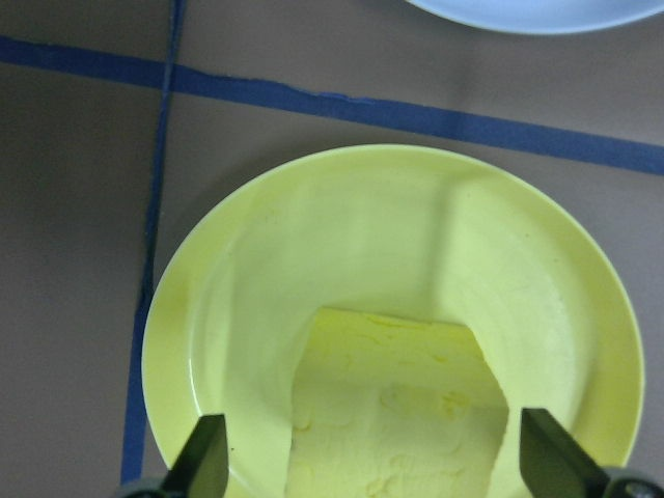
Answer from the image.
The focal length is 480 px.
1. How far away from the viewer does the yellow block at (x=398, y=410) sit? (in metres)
Maybe 0.138 m.
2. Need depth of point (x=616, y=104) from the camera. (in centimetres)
Approximately 17.2 cm.
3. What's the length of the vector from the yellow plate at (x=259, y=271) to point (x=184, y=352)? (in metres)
Somewhere around 0.046 m.
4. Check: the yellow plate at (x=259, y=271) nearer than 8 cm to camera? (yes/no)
no
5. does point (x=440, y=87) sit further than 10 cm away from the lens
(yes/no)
yes
